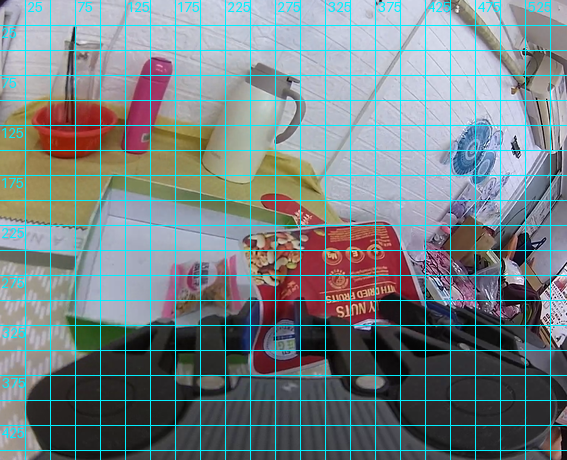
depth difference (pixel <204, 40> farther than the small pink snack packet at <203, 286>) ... 19.1 cm
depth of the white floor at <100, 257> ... 26.8 cm
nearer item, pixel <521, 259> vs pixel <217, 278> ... pixel <217, 278>
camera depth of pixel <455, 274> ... 103.3 cm
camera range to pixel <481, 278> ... 106.7 cm
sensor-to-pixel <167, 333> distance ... 7.8 cm
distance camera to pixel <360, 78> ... 63.1 cm
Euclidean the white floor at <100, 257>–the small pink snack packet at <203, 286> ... 13.8 cm
